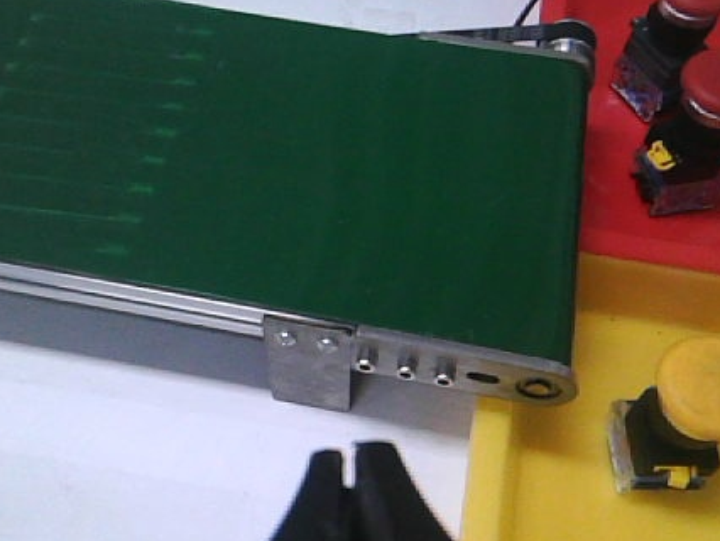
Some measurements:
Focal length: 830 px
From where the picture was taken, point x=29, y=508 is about 326 mm away.
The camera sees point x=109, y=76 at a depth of 355 mm.
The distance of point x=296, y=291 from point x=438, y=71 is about 126 mm.
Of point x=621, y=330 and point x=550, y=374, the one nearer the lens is point x=550, y=374.
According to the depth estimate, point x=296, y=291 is 303 mm from the camera.
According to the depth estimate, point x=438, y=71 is 364 mm from the camera.
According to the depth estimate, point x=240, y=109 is 348 mm from the camera.
